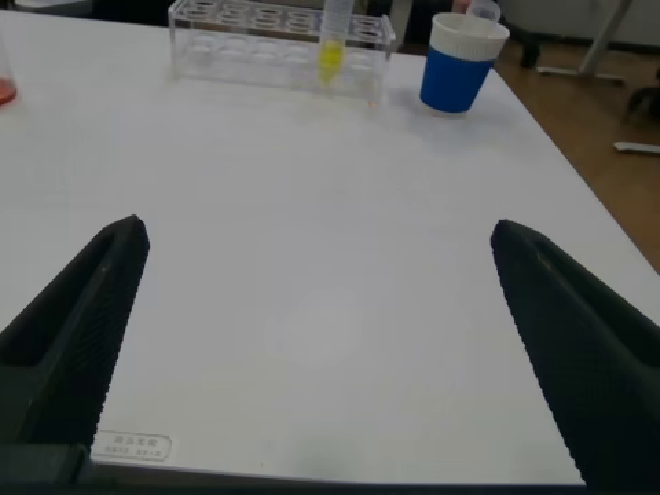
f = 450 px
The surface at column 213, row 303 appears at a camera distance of 27.3 centimeters.
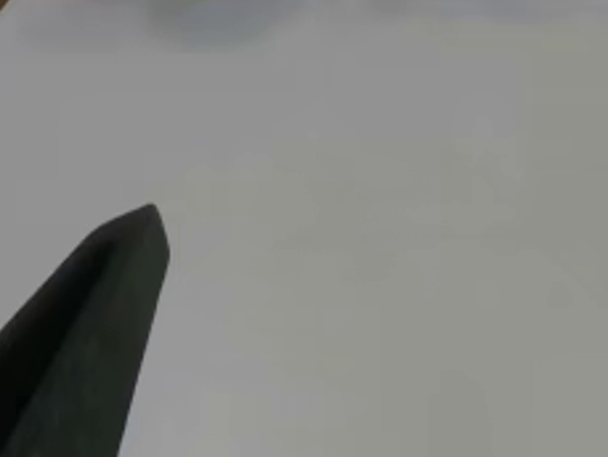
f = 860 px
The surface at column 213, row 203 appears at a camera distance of 36.9 centimeters.
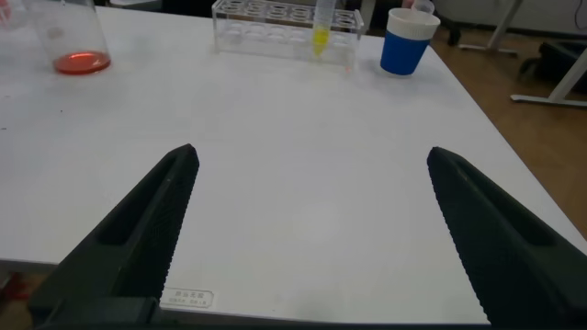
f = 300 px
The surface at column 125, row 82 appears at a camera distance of 41.3 centimeters.
